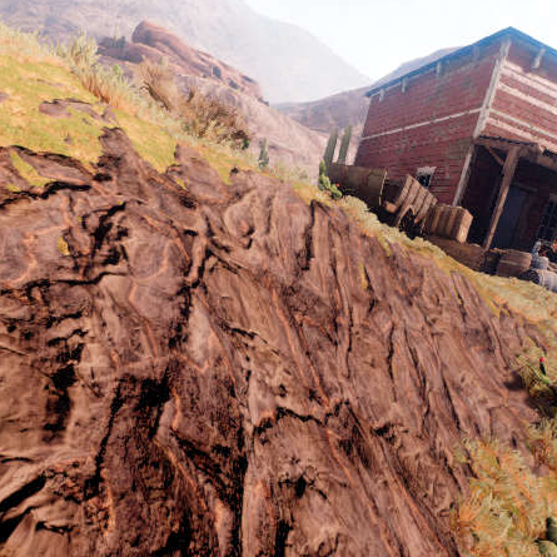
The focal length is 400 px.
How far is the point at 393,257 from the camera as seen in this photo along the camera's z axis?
16.5 feet

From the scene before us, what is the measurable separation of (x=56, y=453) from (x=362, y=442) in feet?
6.93

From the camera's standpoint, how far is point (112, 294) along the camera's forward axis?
5.38 ft

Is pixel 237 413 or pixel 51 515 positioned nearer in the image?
pixel 51 515

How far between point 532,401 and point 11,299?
5.30 m

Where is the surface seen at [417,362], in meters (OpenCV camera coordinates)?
(1.37, 0.83, 3.90)

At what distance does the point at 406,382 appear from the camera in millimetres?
3613

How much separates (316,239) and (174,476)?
2843mm

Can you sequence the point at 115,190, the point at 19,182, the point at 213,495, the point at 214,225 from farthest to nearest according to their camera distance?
the point at 214,225 > the point at 115,190 > the point at 19,182 > the point at 213,495

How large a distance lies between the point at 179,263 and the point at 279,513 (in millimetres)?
1357

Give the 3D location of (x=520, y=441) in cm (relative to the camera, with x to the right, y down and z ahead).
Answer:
(248, 168, 404)

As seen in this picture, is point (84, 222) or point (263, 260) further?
point (263, 260)

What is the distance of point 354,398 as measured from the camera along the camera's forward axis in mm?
2984

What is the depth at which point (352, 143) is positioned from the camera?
166ft

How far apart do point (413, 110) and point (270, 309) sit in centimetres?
1573

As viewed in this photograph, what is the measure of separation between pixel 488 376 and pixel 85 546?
4817mm

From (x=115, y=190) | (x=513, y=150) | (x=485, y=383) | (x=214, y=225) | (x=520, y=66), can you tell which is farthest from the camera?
(x=520, y=66)

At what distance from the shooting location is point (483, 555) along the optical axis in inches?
106

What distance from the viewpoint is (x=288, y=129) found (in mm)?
43994

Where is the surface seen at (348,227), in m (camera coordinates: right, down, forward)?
(0.79, -0.57, 4.55)

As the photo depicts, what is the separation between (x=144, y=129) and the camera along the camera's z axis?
11.3 feet

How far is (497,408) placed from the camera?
4.32 m

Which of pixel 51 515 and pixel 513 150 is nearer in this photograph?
pixel 51 515
